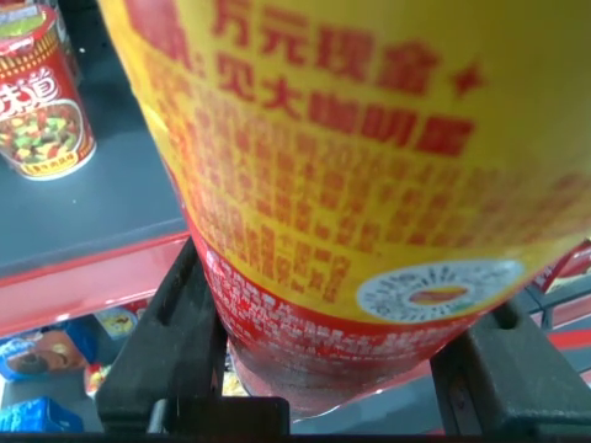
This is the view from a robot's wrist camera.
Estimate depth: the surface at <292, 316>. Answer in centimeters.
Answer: 6.2 cm
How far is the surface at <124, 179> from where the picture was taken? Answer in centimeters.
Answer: 31.7 cm
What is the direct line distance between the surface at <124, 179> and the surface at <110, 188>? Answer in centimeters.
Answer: 1.4 cm
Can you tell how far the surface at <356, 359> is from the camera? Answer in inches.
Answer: 2.8 in
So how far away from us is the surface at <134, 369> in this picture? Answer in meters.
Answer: 0.072 m
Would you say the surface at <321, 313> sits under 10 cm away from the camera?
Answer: Yes
